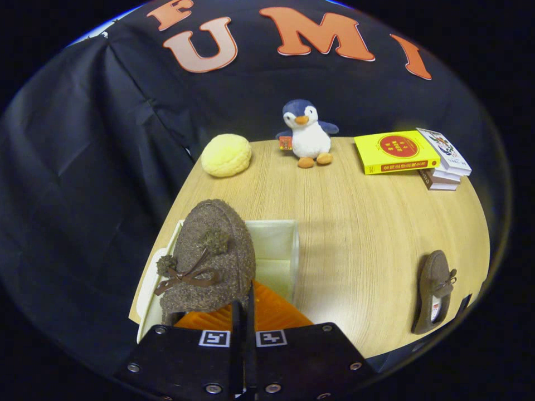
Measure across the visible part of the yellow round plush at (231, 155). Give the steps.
Actual span ≈ 15.7 cm
Opposite edges: (200, 155), (251, 155)
Span in pixels = 251 - 200 = 51 px
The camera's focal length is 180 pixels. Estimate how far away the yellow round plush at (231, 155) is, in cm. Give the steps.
Depth = focal length × actual span / span in pixels = 180 × 15.7 / 51 = 55.4 cm
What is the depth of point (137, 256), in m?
0.743
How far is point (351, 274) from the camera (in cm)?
29.4
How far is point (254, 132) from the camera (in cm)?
77.9
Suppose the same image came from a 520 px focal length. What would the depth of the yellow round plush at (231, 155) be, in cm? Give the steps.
Depth = focal length × actual span / span in pixels = 520 × 15.7 / 51 = 160.1 cm
